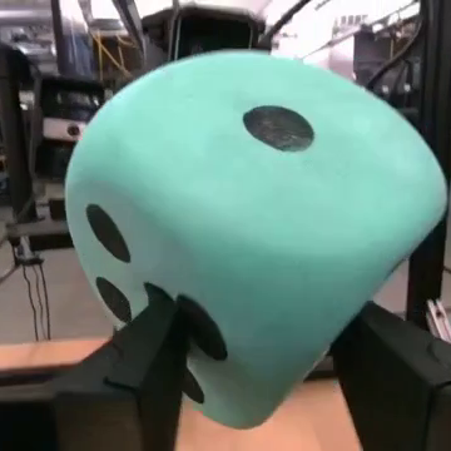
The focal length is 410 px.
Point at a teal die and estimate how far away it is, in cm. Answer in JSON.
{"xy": [256, 189], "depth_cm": 7.9}
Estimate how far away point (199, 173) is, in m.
0.080
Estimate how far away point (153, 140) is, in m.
0.084
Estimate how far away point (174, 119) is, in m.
0.088
